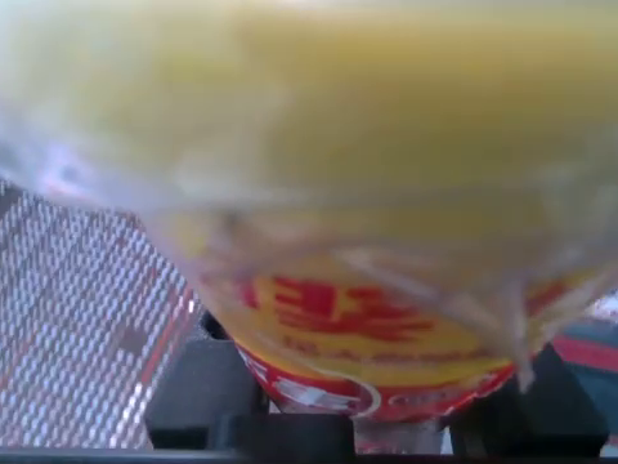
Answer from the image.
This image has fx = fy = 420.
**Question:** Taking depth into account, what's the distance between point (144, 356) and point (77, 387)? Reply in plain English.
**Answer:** Going straight from point (144, 356) to point (77, 387) covers 63 millimeters.

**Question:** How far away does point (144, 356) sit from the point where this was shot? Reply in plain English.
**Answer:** Seen from the camera, point (144, 356) lies at a depth of 381 millimeters.

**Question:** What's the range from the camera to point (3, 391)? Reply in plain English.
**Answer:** The estimated depth of point (3, 391) from the camera is 375 millimeters.

